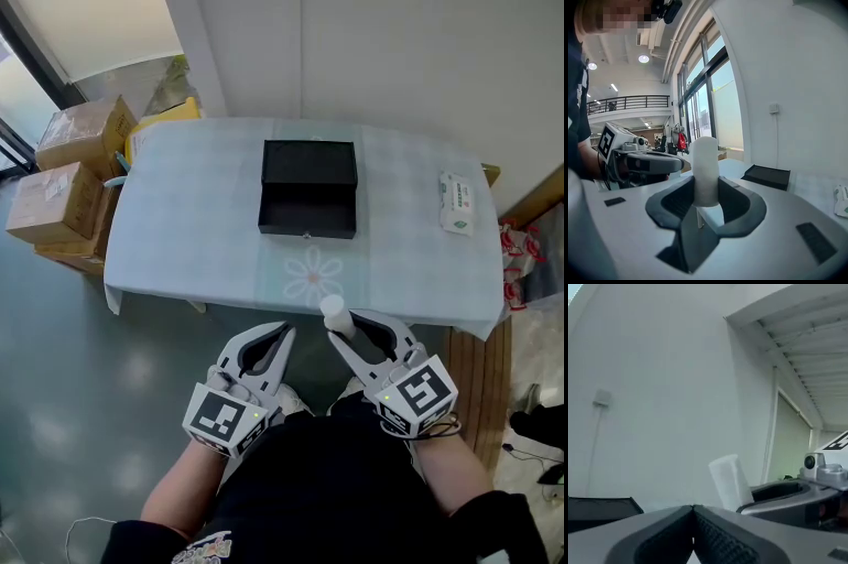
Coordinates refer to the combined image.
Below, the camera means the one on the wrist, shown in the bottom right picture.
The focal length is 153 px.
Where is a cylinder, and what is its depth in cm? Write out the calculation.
Position in the image: (727, 480)
Edges: (716, 488), (745, 478)
Size in the image = √((745 - 716)² + (488 - 478)²) = 31 px
True size ≈ 3.0 cm
Distance from the camera = focal length × true size / size in the image = 153 × 3.0 / 31 = 14.8 cm
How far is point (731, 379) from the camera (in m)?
1.42
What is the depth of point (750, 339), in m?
1.63
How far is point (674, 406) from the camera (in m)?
1.06
